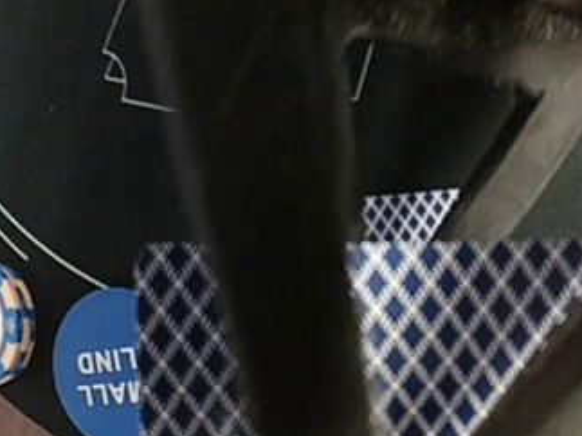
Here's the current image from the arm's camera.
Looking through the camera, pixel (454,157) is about 150 mm away.
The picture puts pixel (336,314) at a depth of 41 mm.
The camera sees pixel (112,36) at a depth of 186 mm.
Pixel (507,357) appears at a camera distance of 62 mm.
